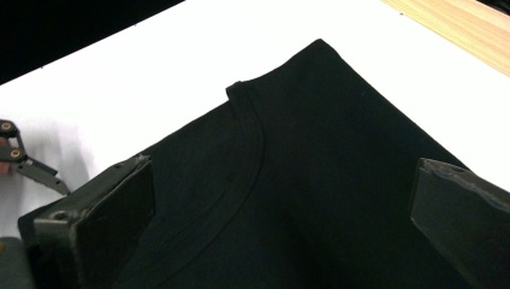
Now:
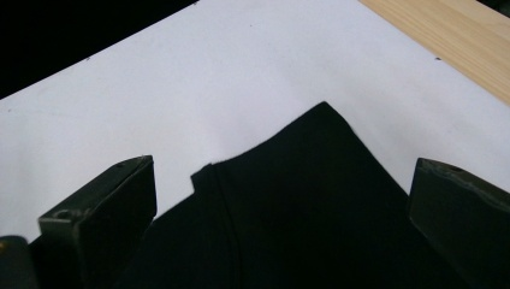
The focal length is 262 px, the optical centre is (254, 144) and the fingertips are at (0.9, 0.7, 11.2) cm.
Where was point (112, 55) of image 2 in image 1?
[141, 28]
